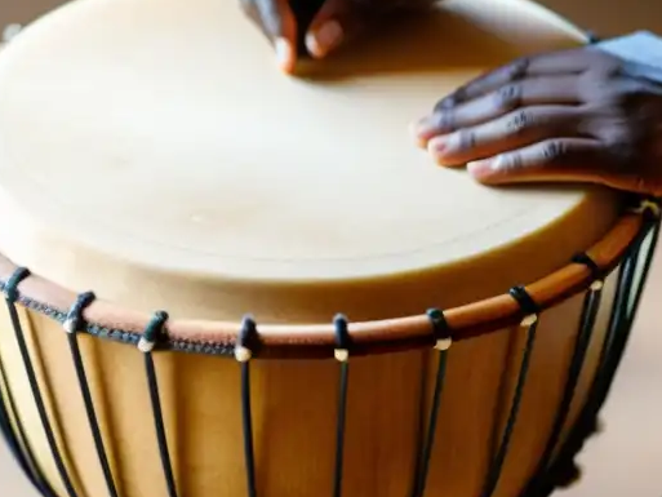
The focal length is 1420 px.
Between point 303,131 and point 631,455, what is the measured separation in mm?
790

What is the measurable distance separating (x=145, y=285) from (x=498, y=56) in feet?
1.04

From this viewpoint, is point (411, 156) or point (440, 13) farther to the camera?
point (440, 13)

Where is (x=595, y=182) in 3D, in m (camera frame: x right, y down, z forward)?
(0.15, -0.04, 0.83)

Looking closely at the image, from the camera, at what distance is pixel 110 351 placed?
2.52 ft

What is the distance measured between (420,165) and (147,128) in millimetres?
167

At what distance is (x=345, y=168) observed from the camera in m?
0.82

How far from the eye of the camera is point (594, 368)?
2.93ft

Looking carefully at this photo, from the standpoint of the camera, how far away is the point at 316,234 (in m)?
0.77

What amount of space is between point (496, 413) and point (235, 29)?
328 mm

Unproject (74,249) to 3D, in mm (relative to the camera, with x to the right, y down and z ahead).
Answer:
(-137, 1, 761)

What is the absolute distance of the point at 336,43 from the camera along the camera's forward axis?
934 millimetres

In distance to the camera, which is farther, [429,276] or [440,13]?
[440,13]

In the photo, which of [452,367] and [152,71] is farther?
[152,71]

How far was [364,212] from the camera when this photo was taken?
78cm

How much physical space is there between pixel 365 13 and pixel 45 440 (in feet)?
1.14

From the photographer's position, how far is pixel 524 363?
791mm

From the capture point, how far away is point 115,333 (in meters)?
0.74

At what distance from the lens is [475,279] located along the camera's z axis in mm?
753

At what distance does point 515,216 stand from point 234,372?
0.59 feet

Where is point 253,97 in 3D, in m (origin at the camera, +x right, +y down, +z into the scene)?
(-0.05, -0.09, 0.89)
